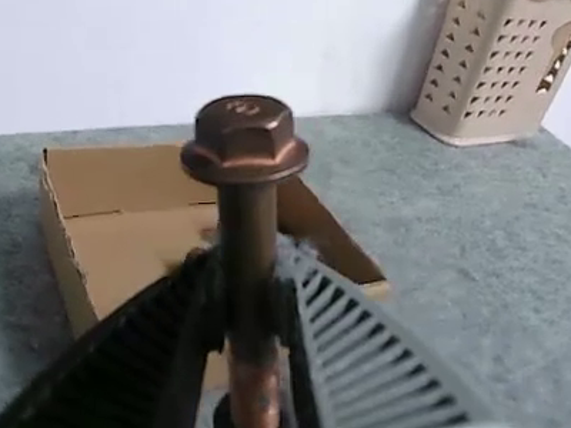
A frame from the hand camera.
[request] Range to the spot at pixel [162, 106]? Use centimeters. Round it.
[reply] 52 centimeters
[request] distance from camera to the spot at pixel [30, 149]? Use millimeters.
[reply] 452 millimeters
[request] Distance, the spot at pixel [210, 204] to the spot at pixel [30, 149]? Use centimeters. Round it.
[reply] 14 centimeters
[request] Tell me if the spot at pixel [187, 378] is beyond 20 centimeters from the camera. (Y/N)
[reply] N
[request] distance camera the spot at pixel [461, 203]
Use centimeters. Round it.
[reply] 54 centimeters
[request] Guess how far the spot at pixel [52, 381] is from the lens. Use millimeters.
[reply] 92 millimeters
